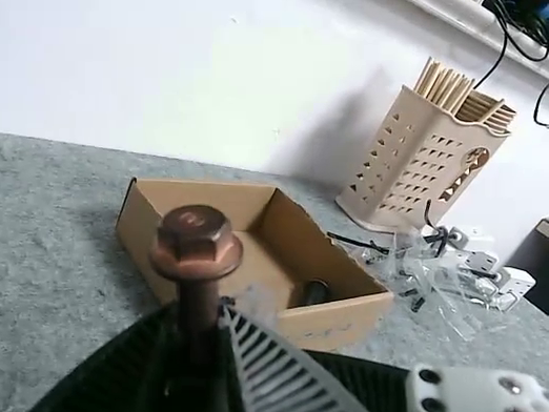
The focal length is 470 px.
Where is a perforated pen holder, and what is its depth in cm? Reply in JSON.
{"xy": [423, 140], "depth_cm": 51.5}
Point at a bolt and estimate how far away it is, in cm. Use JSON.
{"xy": [197, 246], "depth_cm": 10.3}
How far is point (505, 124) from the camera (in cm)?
53.8
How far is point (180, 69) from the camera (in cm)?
48.1
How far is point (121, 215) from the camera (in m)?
0.37
